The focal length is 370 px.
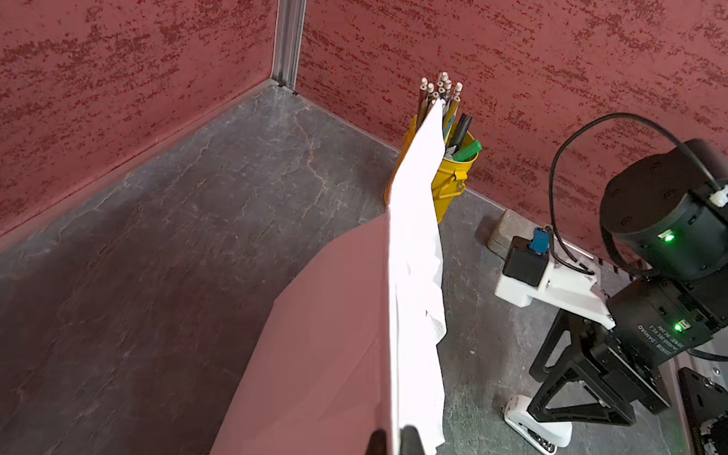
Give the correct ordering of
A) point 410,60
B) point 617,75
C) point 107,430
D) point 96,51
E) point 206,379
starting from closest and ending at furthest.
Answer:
point 107,430, point 206,379, point 96,51, point 617,75, point 410,60

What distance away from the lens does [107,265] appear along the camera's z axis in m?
0.371

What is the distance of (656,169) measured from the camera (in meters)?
0.234

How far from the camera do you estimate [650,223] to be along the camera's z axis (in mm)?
218

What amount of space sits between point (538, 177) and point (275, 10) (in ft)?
1.675

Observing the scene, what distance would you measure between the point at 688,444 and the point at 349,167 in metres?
0.545

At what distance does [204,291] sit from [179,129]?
0.250 metres

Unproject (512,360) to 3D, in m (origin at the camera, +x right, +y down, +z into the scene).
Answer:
(0.176, 0.146, 0.422)

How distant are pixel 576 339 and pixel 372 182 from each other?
1.137 ft

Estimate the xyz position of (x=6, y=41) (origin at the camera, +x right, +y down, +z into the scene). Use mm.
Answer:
(-268, -132, 308)

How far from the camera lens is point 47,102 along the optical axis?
1.170ft

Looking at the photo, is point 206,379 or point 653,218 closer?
point 653,218

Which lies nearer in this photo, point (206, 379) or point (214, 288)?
point (206, 379)

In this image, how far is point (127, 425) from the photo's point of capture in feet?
0.965

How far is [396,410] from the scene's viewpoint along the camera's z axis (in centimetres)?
8.5

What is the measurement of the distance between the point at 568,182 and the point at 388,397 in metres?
0.644

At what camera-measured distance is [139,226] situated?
0.407 meters

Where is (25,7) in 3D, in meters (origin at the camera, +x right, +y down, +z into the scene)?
(-0.256, -0.156, 0.309)

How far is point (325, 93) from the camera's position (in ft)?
2.359

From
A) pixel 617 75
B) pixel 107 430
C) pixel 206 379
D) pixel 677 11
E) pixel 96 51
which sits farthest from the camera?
pixel 617 75

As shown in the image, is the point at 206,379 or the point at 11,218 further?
the point at 11,218

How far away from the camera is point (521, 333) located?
0.451m

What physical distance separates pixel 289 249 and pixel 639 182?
0.341 meters
